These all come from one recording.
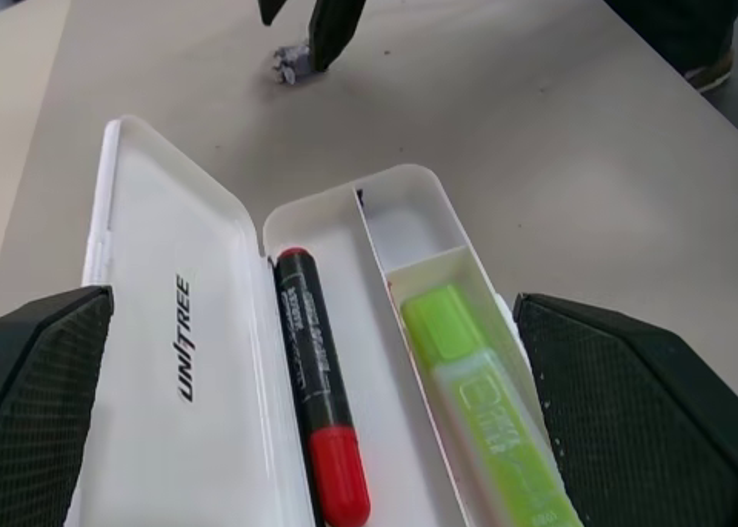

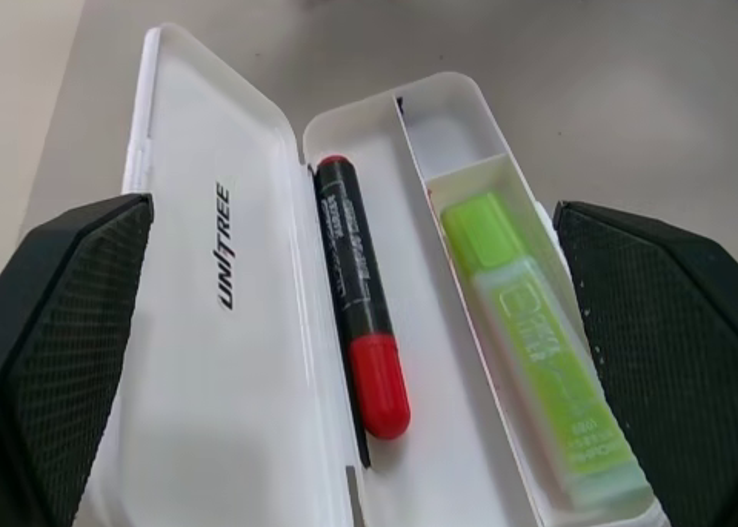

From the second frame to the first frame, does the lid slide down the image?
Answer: yes
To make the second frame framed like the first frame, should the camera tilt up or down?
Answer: up
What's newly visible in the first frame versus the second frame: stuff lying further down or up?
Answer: up
